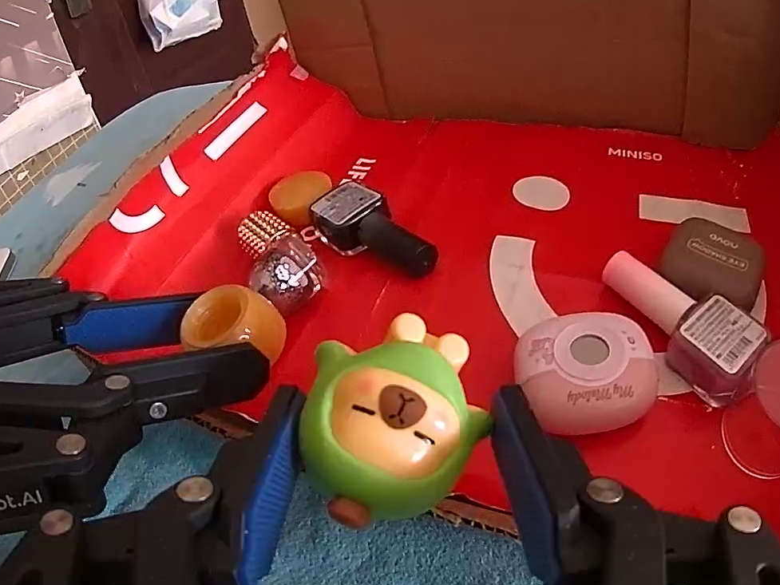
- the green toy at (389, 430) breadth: 38 mm
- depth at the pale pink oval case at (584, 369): 149 mm
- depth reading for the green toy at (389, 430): 96 mm
